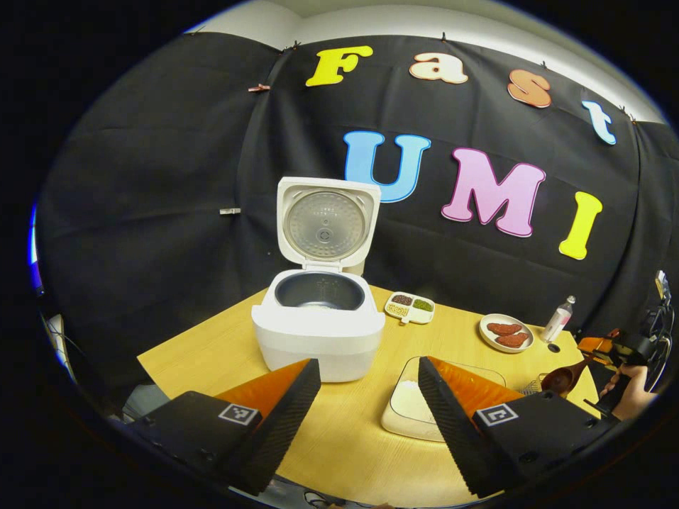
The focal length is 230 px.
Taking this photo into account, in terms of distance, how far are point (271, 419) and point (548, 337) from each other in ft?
2.741

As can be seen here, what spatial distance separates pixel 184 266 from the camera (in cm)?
79.6

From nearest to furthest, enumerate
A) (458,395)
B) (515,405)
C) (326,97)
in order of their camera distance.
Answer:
(515,405) → (458,395) → (326,97)

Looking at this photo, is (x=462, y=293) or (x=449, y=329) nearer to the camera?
(x=449, y=329)

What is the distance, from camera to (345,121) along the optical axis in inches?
29.73

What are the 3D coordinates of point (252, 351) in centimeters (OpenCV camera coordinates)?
(-21.0, 25.3, 46.1)

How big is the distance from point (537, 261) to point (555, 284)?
158 millimetres

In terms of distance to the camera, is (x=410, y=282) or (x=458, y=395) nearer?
(x=458, y=395)

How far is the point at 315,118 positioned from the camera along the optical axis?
31.21 inches

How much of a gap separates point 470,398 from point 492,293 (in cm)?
80.0

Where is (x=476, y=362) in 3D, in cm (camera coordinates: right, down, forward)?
(34.1, 31.7, 44.1)

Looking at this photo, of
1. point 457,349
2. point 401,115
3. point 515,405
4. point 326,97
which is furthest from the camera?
point 326,97

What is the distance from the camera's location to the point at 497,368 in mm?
408

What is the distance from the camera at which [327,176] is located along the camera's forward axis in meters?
0.849

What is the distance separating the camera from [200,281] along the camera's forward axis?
0.880 m

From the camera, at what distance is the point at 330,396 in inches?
14.16

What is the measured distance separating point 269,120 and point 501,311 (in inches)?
53.63

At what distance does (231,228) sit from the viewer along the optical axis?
976mm

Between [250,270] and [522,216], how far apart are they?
1185 mm

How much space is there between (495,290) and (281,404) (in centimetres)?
85.6

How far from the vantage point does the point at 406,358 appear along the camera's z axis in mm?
475

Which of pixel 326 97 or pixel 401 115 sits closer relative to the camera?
pixel 401 115

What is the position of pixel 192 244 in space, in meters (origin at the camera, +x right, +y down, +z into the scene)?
(-0.624, -0.049, 0.815)
